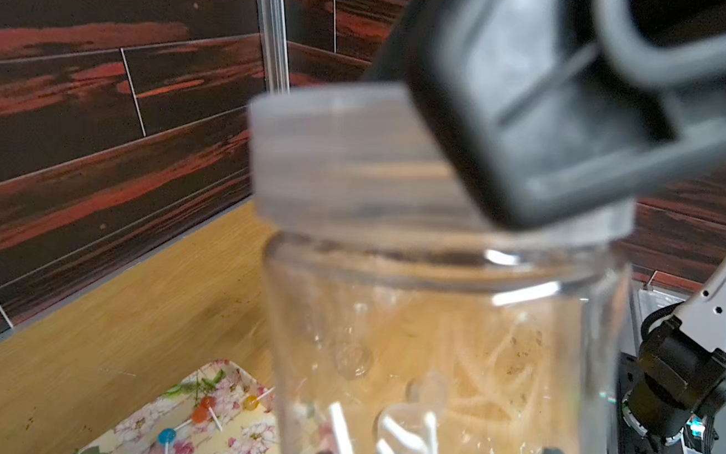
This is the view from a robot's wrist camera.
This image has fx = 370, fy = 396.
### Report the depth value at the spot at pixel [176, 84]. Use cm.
64.1 centimetres

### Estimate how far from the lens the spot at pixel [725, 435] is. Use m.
0.374 metres

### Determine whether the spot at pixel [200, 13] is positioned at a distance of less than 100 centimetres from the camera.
Yes

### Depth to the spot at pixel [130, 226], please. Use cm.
62.9 centimetres

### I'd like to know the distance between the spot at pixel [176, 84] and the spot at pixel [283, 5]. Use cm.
24.2 centimetres

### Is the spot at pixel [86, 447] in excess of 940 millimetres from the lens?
No

